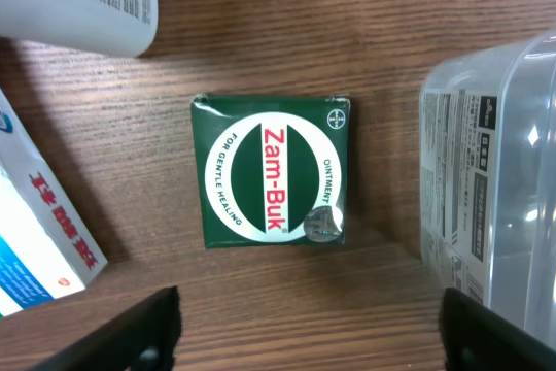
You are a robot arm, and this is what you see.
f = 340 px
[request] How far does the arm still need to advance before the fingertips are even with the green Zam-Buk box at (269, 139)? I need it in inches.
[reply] 2.1 in
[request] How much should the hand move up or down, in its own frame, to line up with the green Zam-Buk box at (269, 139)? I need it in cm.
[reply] up by 3.1 cm
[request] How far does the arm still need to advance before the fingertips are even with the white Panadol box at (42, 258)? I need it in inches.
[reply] 1.4 in
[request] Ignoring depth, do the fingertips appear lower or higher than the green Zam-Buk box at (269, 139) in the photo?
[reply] lower
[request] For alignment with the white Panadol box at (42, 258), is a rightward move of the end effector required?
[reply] no
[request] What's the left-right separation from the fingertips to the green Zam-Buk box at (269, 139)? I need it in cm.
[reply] left by 1.6 cm
